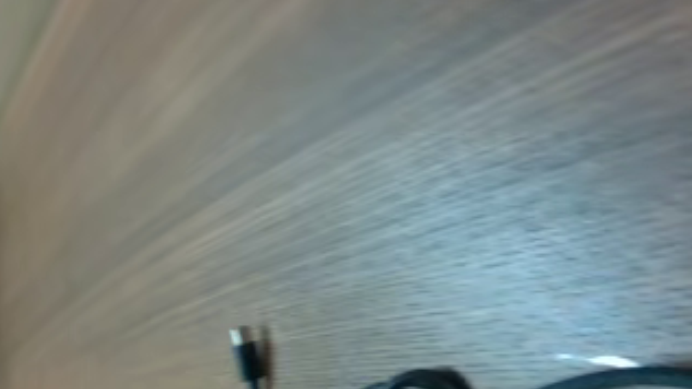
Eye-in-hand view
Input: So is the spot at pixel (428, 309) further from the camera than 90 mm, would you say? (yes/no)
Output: Yes.
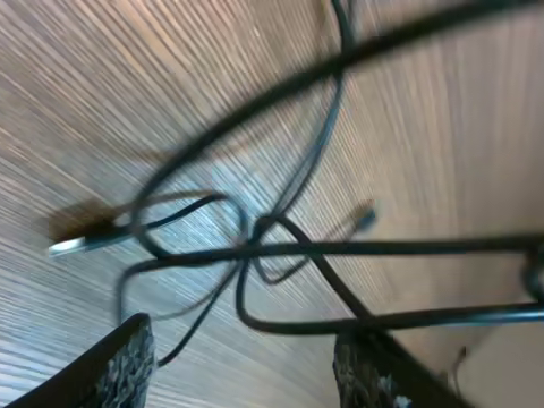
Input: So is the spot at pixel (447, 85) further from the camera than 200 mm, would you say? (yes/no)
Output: Yes.
